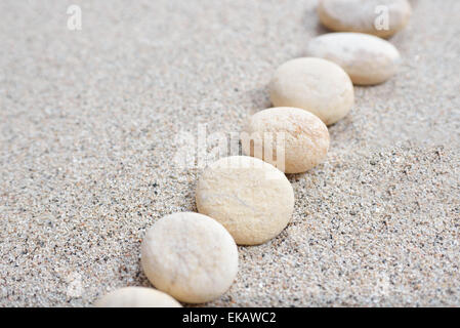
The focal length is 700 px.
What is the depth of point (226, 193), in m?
0.282
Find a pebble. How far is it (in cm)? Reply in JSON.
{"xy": [246, 198], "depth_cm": 28.0}
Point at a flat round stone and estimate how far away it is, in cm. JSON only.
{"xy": [190, 257], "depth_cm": 25.9}
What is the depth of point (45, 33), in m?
0.412
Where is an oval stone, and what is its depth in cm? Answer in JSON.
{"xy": [358, 55], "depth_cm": 35.4}
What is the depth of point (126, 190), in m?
0.301
